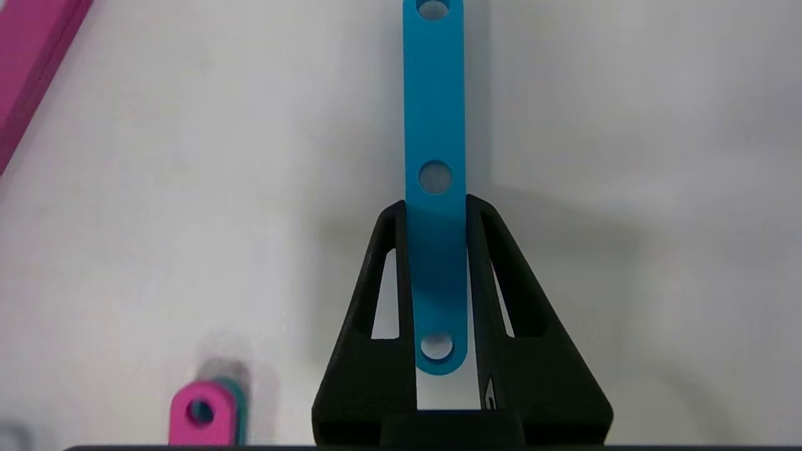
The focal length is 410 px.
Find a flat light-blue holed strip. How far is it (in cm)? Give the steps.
Location: (435, 126)
Opposite edges: (405, 188), (465, 187)
Size in the image = √((465 − 405)² + (188 − 187)²) = 60 px
Physical size ≈ 1.8 cm
Depth = focal length × physical size / size in the image = 410 × 1.8 / 60 = 12.3 cm
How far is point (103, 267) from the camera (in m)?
0.138
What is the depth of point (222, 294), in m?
0.136
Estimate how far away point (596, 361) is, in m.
0.131
